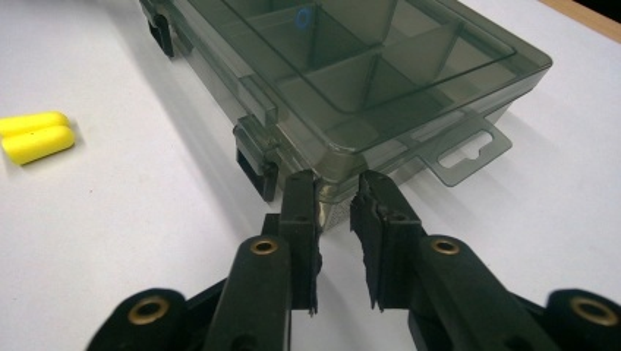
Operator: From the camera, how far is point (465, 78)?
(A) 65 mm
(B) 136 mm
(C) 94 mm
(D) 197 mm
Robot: B
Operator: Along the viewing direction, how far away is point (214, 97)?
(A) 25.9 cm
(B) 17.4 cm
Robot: B
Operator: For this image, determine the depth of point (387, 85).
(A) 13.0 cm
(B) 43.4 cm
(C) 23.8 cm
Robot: A
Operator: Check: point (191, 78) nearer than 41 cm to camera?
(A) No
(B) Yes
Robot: B
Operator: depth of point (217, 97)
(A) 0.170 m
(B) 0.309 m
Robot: A
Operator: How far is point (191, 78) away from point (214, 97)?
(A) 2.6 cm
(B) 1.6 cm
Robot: A
